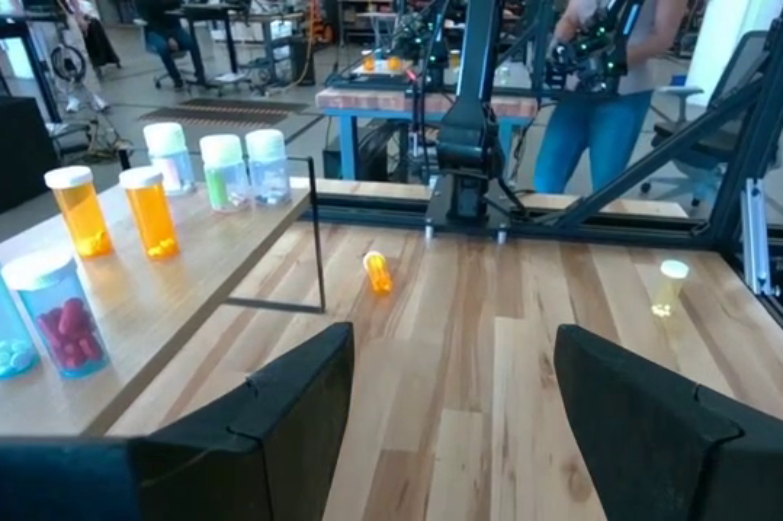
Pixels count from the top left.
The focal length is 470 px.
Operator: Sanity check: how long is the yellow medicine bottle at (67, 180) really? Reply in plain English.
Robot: End to end, the yellow medicine bottle at (67, 180) spans about 6.4 cm.
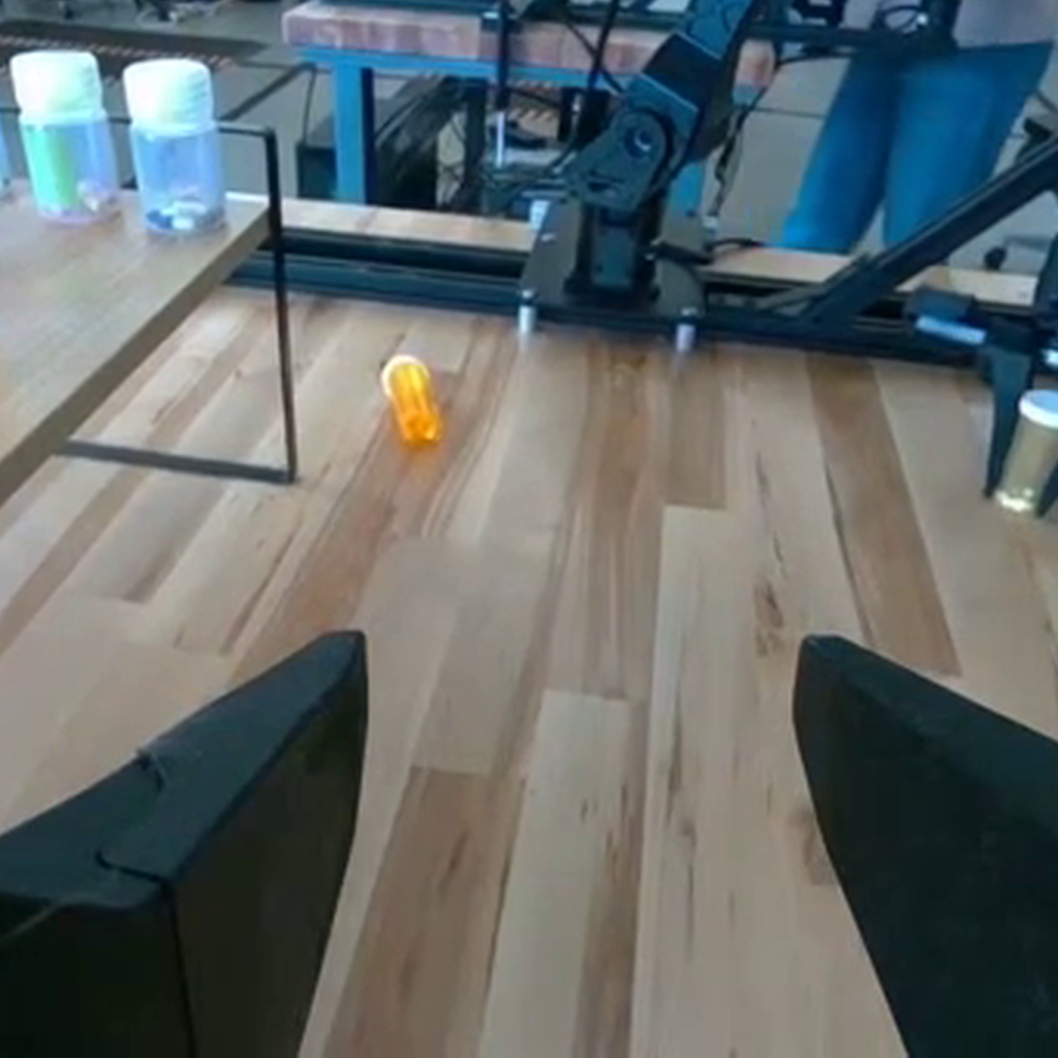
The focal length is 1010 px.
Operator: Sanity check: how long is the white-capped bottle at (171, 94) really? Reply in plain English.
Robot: End to end, the white-capped bottle at (171, 94) spans about 6.7 cm.
